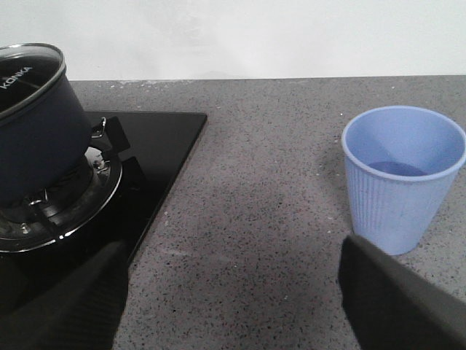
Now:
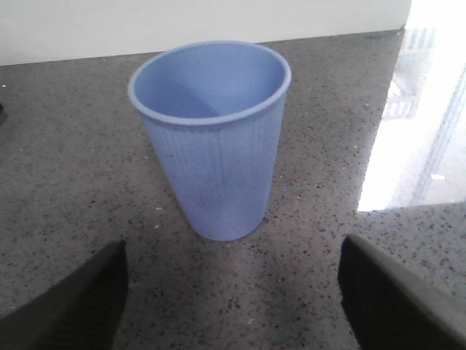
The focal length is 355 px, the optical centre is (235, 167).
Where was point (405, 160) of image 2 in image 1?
out of view
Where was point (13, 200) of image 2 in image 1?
[225, 192]
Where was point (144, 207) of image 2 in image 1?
[318, 215]
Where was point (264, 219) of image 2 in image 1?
[418, 244]
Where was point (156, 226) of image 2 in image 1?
[329, 231]
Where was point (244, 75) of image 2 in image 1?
[427, 137]
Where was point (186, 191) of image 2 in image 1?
[368, 216]
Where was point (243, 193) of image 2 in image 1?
[413, 225]
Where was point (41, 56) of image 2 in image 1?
[232, 76]
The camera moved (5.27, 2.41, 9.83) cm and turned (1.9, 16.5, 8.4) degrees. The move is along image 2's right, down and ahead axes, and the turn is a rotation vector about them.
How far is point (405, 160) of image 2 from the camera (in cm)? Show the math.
In image 1: out of view, so can't triangulate
Depth by eye: about 27.7 cm
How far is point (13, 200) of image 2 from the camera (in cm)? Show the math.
In image 1: (225, 192)
Lens distortion: small
With the camera's turn undone = (225, 192) rotated by (-1.9, -16.5, -8.4) degrees = (124, 215)
Disparity in x = 124 - 13 = 111 px
Pixels from centre = 124 - 235 = -111 px
Depth = (focal length * move right - pixels from centre * move ahead) / disparity = (355 * 5.27 - (-111) * 9.83) / 111 = (1870.85 - (-1091.13)) / 111 = 2961.98 / 111 = 26.7 cm
